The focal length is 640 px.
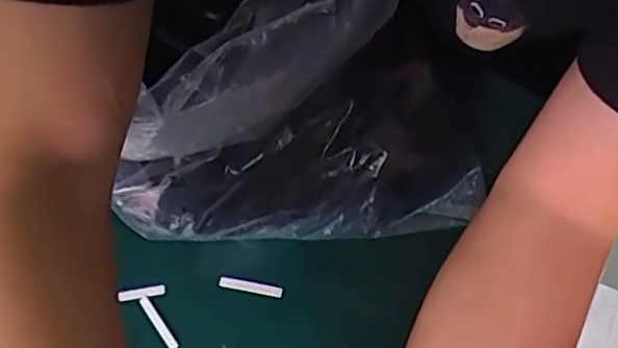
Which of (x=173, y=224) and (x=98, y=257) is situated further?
(x=173, y=224)

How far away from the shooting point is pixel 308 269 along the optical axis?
426 mm

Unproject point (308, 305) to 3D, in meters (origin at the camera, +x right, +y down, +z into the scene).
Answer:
(0.000, 0.086, 0.419)

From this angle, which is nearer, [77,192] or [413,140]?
[77,192]

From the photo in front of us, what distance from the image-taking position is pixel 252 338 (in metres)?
0.422

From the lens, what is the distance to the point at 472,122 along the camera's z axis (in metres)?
0.428

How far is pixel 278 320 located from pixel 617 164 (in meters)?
0.226

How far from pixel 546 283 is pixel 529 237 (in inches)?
0.98

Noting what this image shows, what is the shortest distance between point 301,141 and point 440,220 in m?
0.106

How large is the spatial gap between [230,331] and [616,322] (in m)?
0.255

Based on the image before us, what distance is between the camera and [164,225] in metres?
0.389

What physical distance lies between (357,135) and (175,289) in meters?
0.171

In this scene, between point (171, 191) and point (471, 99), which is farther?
point (471, 99)

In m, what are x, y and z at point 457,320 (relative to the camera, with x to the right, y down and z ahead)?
(0.077, 0.076, 0.335)

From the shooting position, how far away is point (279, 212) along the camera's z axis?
1.328 feet

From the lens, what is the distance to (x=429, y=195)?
1.374ft

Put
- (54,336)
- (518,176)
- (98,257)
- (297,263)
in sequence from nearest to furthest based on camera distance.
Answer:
(54,336)
(98,257)
(518,176)
(297,263)

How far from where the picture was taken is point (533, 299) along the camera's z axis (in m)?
0.319

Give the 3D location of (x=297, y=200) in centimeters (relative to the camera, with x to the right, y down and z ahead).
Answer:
(-0.8, 1.7, 40.3)

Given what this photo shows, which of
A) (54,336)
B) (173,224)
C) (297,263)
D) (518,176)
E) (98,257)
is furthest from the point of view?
(297,263)

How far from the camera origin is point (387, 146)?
40.1cm

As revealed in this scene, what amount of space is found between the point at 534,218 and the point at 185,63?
22.2cm

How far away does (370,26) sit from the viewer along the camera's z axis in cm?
38.3
